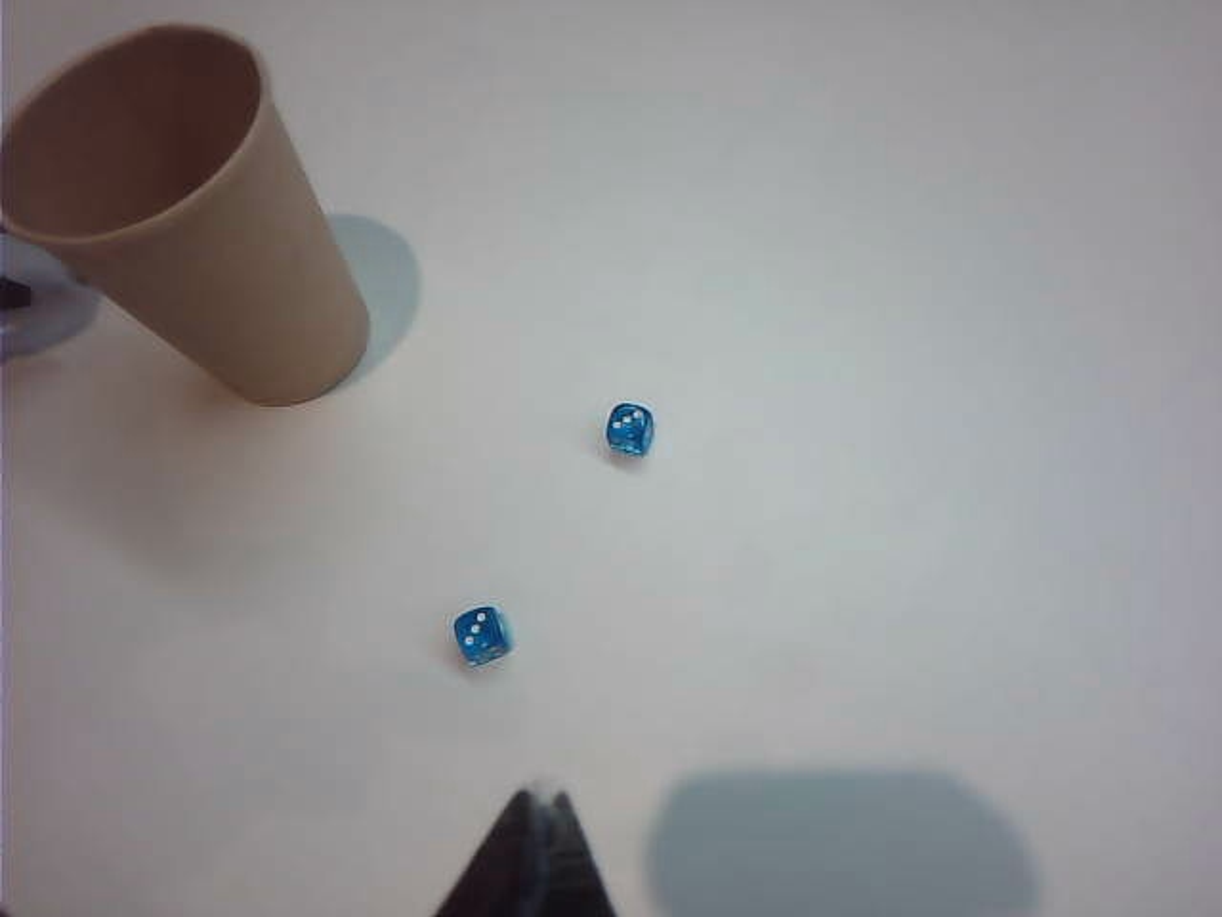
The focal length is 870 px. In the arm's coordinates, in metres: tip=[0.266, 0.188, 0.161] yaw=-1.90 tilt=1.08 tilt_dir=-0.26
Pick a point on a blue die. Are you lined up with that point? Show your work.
Blue die: pixel (482, 629)
Where the gripper would land, going straight down: (655, 889)
Offset right in the image ≈ -0.045 m
Offset up in the image ≈ 0.061 m
Image right, in the arm's axes = (cos(yaw), sin(yaw)) = (cos(-1.90), sin(-1.90)) = (-0.323, -0.946)
Image up, in the arm's axes = (-sin(yaw), cos(yaw)) = (0.946, -0.323)
Move = offset right × image right + offset up × image up = -0.045 × (-0.323, -0.946) + 0.061 × (0.946, -0.323) = (0.072, 0.023) m
Goal = tip + move = (0.266, 0.188) + (0.072, 0.023) = (0.338, 0.211) m
Length of the move = √(0.072² + 0.023²) = 0.076 m
Lined up (within 0.02 m)? 0.076 ≥ 0.02, so no
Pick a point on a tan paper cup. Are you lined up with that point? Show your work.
Tan paper cup: pixel (149, 167)
Where the gripper would land, going straight down: (655, 889)
Offset right in the image ≈ -0.145 m
Offset up in the image ≈ 0.186 m
Image right, in the arm's axes = (cos(yaw), sin(yaw)) = (cos(-1.90), sin(-1.90)) = (-0.323, -0.946)
Image up, in the arm's axes = (-sin(yaw), cos(yaw)) = (0.946, -0.323)
Move = offset right × image right + offset up × image up = -0.145 × (-0.323, -0.946) + 0.186 × (0.946, -0.323) = (0.223, 0.077) m
Goal = tip + move = (0.266, 0.188) + (0.223, 0.077) = (0.489, 0.265) m
Length of the move = √(0.223² + 0.077²) = 0.236 m
Lined up (within 0.02 m)? 0.236 ≥ 0.02, so no
